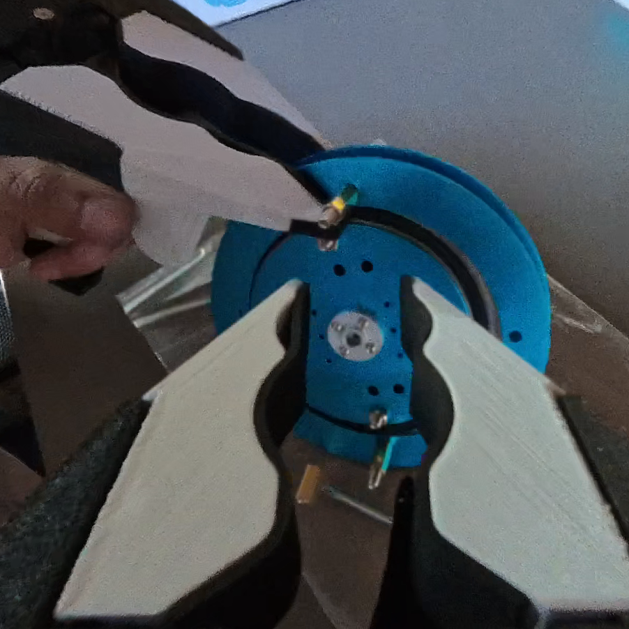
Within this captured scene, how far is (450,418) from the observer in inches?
3.53

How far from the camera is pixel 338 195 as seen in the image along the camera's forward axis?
0.569 feet

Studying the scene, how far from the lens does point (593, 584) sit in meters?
0.06

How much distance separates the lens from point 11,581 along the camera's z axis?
6.8 centimetres

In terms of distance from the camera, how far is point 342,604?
7.90 inches

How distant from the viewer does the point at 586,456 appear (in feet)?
0.26

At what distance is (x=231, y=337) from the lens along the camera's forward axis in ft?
0.36
